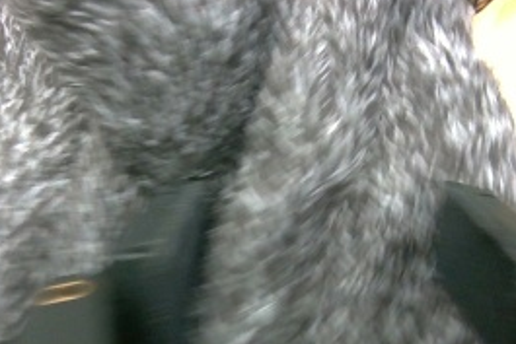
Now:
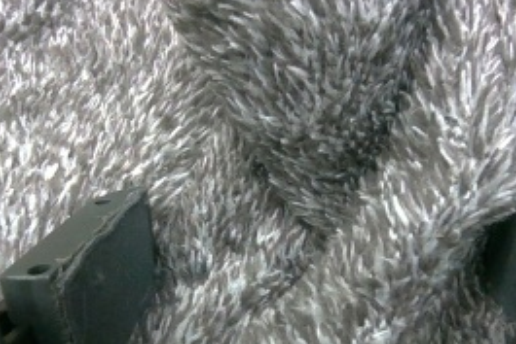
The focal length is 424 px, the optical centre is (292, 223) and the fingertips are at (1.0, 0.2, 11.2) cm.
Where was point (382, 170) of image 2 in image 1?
[244, 164]
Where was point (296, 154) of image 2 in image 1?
[167, 154]
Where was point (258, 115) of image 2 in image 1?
[125, 119]
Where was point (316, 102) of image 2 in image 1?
[180, 103]
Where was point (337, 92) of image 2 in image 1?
[199, 93]
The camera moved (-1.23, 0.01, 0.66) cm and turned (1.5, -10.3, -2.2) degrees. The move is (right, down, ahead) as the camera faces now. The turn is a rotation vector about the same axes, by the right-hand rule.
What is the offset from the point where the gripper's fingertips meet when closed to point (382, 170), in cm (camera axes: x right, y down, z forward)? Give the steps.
In image 1: (244, 164)
Lens distortion: small
Corrected for the turn = (244, 164) rotated by (-1.5, 10.3, 2.2) degrees = (323, 175)
Disparity in x = 323 − 382 = -59 px
Pixels from centre = 323 − 292 = 31 px
Depth = (focal length × move right − pixels from centre × move ahead) / disparity = (424 × (-1.23) − 31 × 0.66) / (-59) = (-521.52 − 20.46) / (-59) = -541.98 / (-59) = 9.2 cm
Right of the camera = (x − centre x) × depth / focal length = (382 − 292) × 9.2 / 424 = 2.0 cm
Down from the camera = (y − centre y) × depth / focal length = (170 − 223) × 9.2 / 424 = -1.1 cm
From the fingertips = (right, down, depth) − fingertips = (2.0, -1.1, 9.2) − (1.0, 0.2, 11.2) = (1.0, -1.3, -2.0) cm
Between the fingers? no
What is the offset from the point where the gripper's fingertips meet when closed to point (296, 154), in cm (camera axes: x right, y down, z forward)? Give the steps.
In image 1: (167, 154)
Lens distortion: small
Corrected for the turn = (167, 154) rotated by (-1.5, 10.3, 2.2) degrees = (249, 164)
Disparity in x = 249 − 296 = -47 px
Pixels from centre = 249 − 292 = -43 px
Depth = (focal length × move right − pixels from centre × move ahead) / disparity = (424 × (-1.23) − (-43) × 0.66) / (-47) = (-521.52 − (-28.38)) / (-47) = -493.14 / (-47) = 10.5 cm
Right of the camera = (x − centre x) × depth / focal length = (296 − 292) × 10.5 / 424 = 0.1 cm
Down from the camera = (y − centre y) × depth / focal length = (154 − 223) × 10.5 / 424 = -1.7 cm
From the fingertips = (right, down, depth) − fingertips = (0.1, -1.7, 10.5) − (1.0, 0.2, 11.2) = (-0.9, -1.9, -0.7) cm
Between the fingers? no
